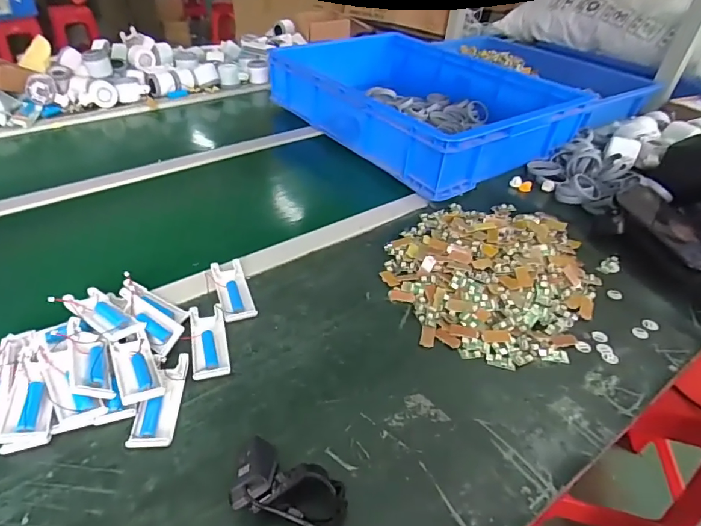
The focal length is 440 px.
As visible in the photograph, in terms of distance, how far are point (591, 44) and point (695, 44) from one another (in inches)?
10.18

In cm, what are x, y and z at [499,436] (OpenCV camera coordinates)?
(14.4, 16.9, 44.0)

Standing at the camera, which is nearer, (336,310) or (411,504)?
(411,504)

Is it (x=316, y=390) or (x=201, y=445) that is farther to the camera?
(x=316, y=390)

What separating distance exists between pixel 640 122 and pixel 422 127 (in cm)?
54.7

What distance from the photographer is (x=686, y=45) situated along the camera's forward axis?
1.05 m

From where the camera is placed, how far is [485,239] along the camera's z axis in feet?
2.11

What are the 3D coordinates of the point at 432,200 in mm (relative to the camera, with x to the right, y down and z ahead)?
(139, -106, 762)

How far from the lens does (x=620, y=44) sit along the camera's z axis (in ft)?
3.92

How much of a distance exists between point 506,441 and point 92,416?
0.40m

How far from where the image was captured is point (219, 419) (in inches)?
16.77

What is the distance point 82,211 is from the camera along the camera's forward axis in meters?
1.29

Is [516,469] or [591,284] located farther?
[591,284]

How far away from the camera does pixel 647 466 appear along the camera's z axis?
1162 mm

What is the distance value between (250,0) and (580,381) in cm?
197.7

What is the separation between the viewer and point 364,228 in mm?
690

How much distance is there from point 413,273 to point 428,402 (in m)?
0.20

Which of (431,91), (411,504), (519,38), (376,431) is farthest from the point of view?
(519,38)

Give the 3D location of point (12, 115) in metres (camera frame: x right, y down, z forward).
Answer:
(-0.712, -0.310, 0.870)

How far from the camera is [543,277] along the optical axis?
597mm

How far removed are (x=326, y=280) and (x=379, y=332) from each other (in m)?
0.11

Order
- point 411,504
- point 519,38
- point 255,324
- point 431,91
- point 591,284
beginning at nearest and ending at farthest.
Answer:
point 411,504 → point 255,324 → point 591,284 → point 431,91 → point 519,38

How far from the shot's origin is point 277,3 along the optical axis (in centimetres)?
181.1
